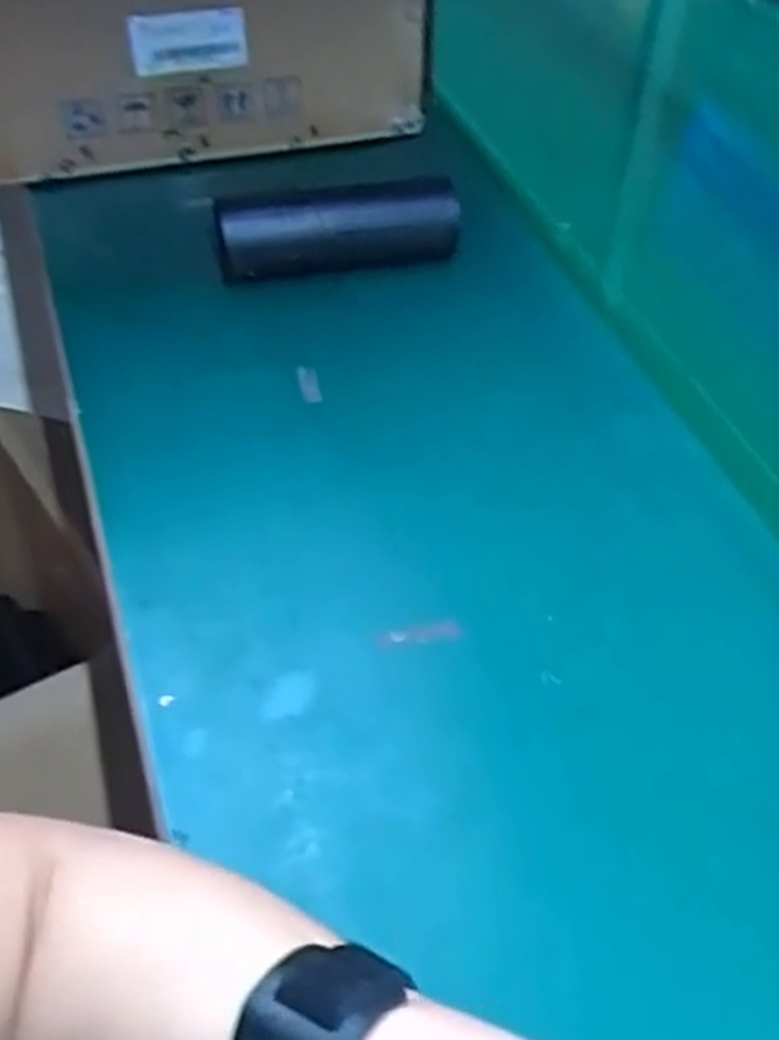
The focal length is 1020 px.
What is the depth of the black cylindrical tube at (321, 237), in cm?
69.3
